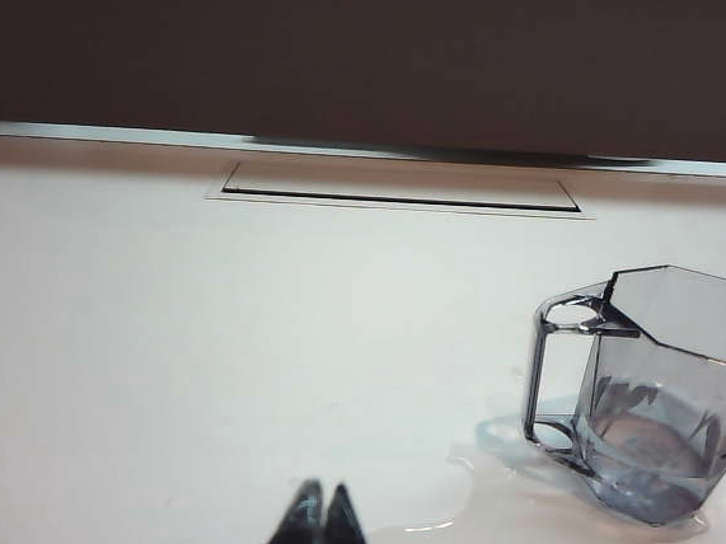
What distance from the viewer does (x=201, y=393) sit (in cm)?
34.0

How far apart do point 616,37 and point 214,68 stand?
1.458 feet

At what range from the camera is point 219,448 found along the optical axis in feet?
1.00

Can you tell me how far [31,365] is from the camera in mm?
357

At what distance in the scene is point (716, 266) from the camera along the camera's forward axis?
504 mm

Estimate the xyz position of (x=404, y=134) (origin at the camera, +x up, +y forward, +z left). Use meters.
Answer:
(0.166, 0.693, -0.051)

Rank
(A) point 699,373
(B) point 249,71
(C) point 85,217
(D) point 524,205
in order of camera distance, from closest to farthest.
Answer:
(A) point 699,373, (C) point 85,217, (D) point 524,205, (B) point 249,71

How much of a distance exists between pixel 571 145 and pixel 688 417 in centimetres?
52.4

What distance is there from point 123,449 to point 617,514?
24.8cm

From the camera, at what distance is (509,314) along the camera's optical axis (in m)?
0.42

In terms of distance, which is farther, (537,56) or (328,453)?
(537,56)

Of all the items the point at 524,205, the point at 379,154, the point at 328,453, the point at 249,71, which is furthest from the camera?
the point at 379,154

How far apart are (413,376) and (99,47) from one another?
0.54 metres

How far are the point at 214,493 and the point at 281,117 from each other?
1.646 ft

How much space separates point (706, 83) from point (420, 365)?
52.4 cm

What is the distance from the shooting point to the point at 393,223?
21.92 inches

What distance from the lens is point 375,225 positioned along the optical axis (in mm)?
549

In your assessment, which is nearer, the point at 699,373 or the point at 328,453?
the point at 699,373

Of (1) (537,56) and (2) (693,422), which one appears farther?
(1) (537,56)

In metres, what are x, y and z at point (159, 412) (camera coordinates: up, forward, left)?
(-0.078, 0.325, 0.113)

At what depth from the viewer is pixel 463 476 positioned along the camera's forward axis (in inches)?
11.51

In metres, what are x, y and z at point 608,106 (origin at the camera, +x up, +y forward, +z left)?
(0.192, 0.663, -0.284)

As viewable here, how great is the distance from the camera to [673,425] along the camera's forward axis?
232mm
